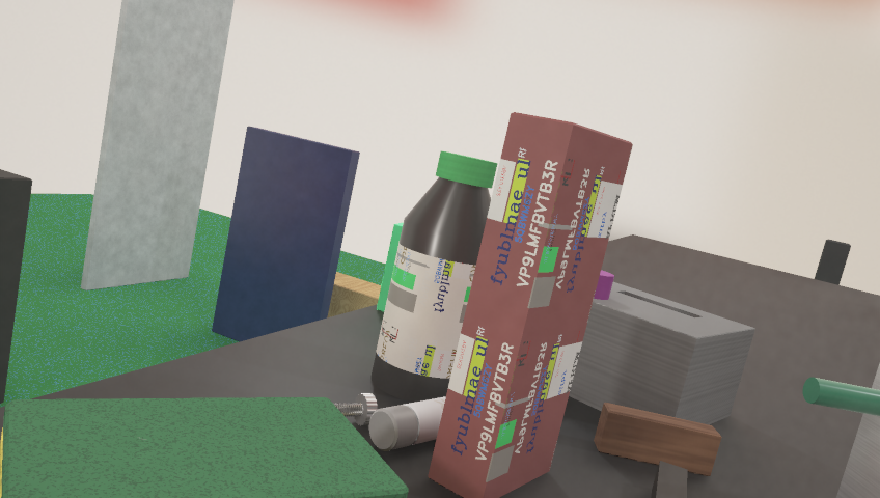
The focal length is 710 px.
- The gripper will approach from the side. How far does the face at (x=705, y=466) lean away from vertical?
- 0°
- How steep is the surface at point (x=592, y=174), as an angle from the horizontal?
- 90°
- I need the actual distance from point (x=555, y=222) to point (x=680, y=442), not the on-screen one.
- 156 millimeters
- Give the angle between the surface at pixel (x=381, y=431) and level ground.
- 90°
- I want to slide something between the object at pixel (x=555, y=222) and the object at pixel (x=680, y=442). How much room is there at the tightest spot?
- 45 millimeters
